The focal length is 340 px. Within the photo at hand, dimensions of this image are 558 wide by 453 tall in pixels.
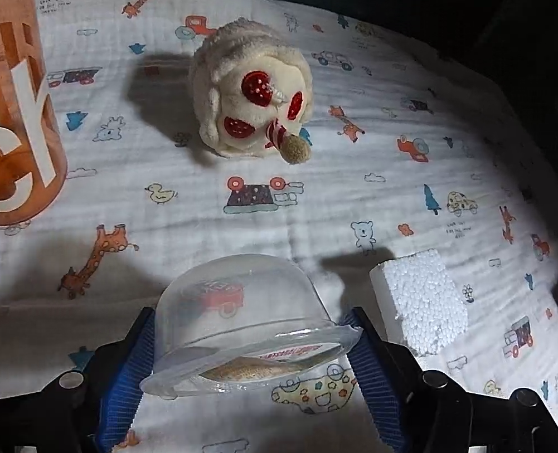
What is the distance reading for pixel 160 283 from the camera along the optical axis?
0.576ft

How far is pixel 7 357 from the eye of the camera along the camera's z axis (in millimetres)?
124

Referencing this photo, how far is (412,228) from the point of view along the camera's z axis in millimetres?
259

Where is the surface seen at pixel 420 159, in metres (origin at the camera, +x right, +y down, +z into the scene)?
(0.141, -0.066, 0.315)

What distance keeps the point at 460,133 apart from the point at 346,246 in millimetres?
274

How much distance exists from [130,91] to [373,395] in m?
0.27

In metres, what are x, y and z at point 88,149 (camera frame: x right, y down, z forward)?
(-0.129, -0.054, 0.205)

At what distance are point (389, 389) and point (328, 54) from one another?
38.5 cm

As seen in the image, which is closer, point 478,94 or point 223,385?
point 223,385

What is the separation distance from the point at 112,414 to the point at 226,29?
222 millimetres

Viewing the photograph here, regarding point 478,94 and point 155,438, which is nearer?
point 155,438

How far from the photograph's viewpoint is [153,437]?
13.2cm

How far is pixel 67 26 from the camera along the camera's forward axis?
249mm

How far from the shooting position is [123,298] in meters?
0.16

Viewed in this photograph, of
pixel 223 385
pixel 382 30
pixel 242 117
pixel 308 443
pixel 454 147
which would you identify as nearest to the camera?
pixel 223 385

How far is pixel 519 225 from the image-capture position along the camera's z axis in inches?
12.66

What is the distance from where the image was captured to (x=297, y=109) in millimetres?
212

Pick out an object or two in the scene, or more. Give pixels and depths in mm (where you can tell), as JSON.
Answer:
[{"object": "white foam block", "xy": [421, 301], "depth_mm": 188}, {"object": "cream plush toy", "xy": [251, 98], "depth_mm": 187}, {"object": "clear plastic cup", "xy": [246, 326]}, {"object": "white cloth", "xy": [363, 204], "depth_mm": 255}]
